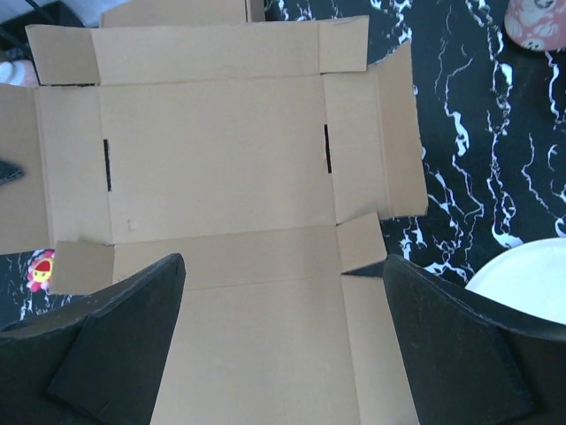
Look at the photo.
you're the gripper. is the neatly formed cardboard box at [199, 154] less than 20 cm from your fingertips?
No.
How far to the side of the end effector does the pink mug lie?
25.0 cm right.
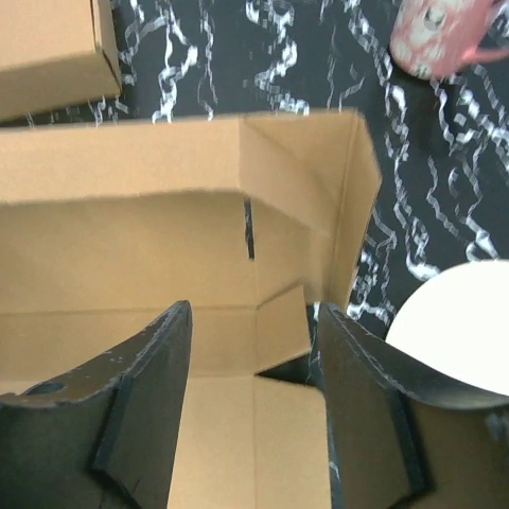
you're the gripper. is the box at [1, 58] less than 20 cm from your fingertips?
No.
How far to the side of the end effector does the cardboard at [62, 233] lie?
13.6 cm left.
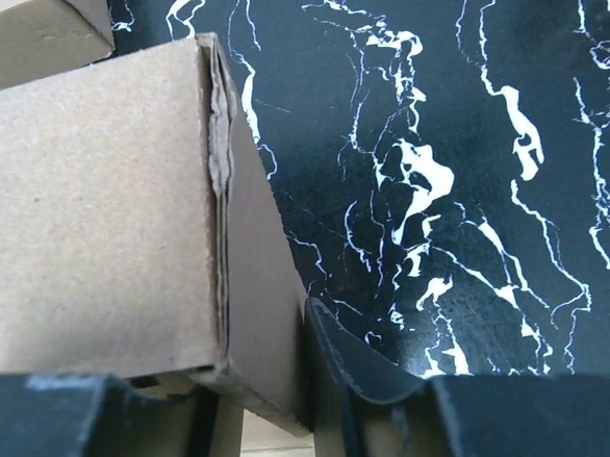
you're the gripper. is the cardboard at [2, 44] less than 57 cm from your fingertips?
Yes.
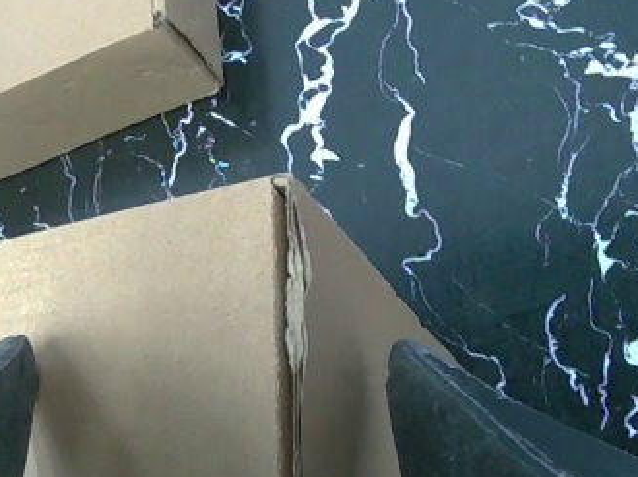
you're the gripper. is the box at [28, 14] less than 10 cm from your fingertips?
No.
